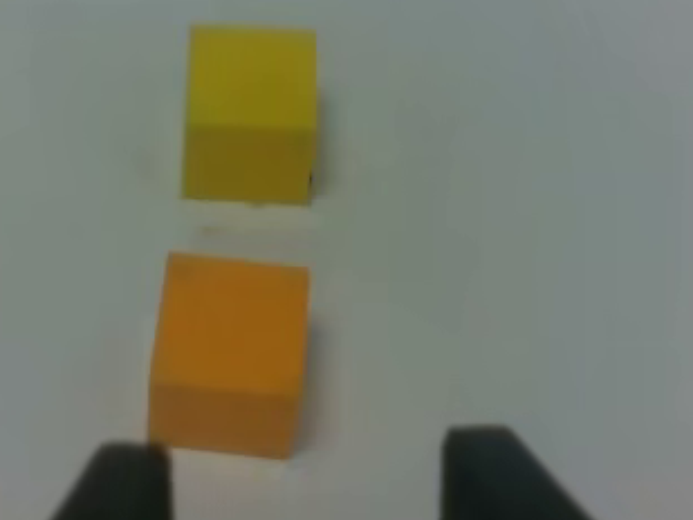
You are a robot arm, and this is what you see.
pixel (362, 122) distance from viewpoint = 18 inches
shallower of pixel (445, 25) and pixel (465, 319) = pixel (465, 319)
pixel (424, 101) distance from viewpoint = 19 inches
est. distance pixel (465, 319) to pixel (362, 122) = 3 inches
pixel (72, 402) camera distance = 16 inches
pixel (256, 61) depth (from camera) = 17 inches
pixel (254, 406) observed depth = 14 inches
